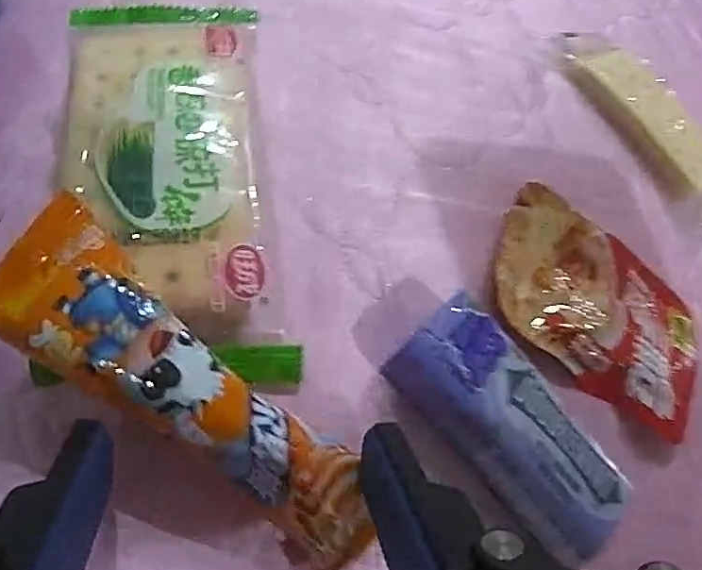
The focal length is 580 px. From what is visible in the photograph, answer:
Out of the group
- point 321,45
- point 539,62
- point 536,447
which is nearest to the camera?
point 536,447

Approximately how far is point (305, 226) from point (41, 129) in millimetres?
85

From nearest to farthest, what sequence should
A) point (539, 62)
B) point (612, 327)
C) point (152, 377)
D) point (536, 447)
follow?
point (152, 377)
point (536, 447)
point (612, 327)
point (539, 62)

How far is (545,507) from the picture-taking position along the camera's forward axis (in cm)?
13.3

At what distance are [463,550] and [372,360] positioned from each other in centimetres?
7.6

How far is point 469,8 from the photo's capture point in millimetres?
232

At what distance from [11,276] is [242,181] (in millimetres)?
69

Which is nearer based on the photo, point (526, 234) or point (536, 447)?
point (536, 447)

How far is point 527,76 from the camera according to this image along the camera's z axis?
22.0 centimetres

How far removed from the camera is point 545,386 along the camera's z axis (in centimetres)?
13.7

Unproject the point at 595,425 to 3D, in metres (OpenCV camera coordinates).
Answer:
(0.075, 0.041, 0.160)

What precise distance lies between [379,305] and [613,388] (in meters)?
0.08

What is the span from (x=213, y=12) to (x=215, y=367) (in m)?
0.14

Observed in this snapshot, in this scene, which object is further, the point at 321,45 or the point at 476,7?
the point at 476,7

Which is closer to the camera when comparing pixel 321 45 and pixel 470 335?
pixel 470 335

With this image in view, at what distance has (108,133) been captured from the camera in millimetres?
143

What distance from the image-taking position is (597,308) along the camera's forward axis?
0.17 m

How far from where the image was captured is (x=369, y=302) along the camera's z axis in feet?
0.51

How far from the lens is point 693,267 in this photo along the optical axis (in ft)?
0.66

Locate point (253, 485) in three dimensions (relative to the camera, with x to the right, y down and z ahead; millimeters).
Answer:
(-19, 41, 112)

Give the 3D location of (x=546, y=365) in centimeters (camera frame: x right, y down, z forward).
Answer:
(5.8, 2.3, 16.3)

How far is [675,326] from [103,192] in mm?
186

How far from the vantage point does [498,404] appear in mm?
133
